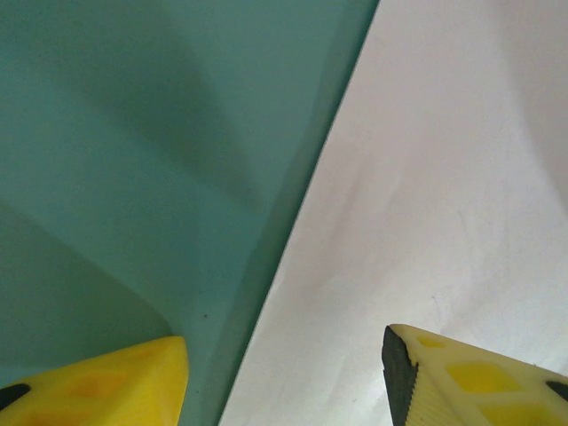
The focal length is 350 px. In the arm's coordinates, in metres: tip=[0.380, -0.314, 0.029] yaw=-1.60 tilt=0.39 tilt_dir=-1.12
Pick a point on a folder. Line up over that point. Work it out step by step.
Folder: pixel (390, 213)
Spot straight below the gripper: (272, 323)
Gap right in the picture ≈ 0.037 m
Gap up in the picture ≈ 0.030 m
Picture right, in the arm's axes = (cos(yaw), sin(yaw)) = (cos(-1.60), sin(-1.60)) = (-0.029, -1.000)
Picture up, in the arm's axes = (-sin(yaw), cos(yaw)) = (1.000, -0.029)
Move = gap right × picture right + gap up × picture up = 0.037 × (-0.029, -1.000) + 0.030 × (1.000, -0.029) = (0.029, -0.038) m
New position = tip + move = (0.380, -0.314) + (0.029, -0.038) = (0.409, -0.352) m
Length of the move = √(0.029² + (-0.038)²) = 0.048 m
Lined up to begin with (within 0.02 m)? 0.048 ≥ 0.02, so no
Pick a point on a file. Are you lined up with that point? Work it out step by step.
File: pixel (426, 195)
Spot straight below the gripper: (272, 323)
Gap right in the picture ≈ 0.050 m
Gap up in the picture ≈ 0.034 m
Picture right, in the arm's axes = (cos(yaw), sin(yaw)) = (cos(-1.60), sin(-1.60)) = (-0.029, -1.000)
Picture up, in the arm's axes = (-sin(yaw), cos(yaw)) = (1.000, -0.029)
Move = gap right × picture right + gap up × picture up = 0.050 × (-0.029, -1.000) + 0.034 × (1.000, -0.029) = (0.033, -0.051) m
New position = tip + move = (0.380, -0.314) + (0.033, -0.051) = (0.413, -0.365) m
Length of the move = √(0.033² + (-0.051)²) = 0.061 m
Lined up (within 0.02 m)? 0.061 ≥ 0.02, so no
